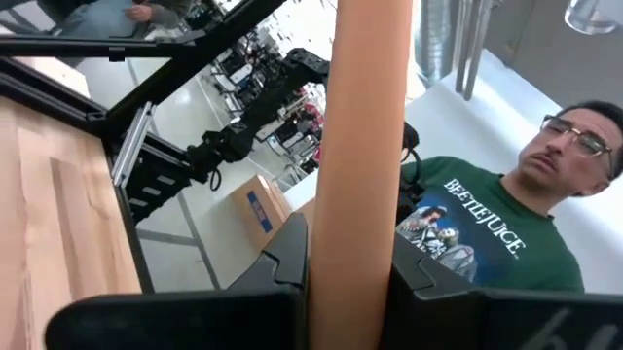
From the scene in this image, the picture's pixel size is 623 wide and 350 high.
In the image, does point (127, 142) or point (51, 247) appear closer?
point (51, 247)

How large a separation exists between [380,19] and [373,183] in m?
0.037

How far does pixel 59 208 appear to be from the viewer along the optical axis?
0.392 metres

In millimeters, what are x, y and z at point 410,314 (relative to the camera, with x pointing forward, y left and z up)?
(64, -20, -28)

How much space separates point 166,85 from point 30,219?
289 millimetres

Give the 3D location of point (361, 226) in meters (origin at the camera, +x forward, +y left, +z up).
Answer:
(0.069, -0.011, -0.011)

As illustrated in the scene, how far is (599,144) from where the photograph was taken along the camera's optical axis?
0.598 meters

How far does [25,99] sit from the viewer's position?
1.455 feet

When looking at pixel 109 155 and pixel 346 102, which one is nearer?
pixel 346 102

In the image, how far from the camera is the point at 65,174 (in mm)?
433

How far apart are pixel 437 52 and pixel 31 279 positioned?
13.937 ft

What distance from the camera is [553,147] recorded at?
621mm

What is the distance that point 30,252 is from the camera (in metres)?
0.329

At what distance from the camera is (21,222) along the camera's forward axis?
0.341m

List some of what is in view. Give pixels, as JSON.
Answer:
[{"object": "green T-shirt", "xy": [487, 228]}]

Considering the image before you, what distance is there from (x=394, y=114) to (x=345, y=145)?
0.044 ft

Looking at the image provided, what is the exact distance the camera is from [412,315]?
0.063 meters

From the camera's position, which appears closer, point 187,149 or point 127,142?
point 127,142
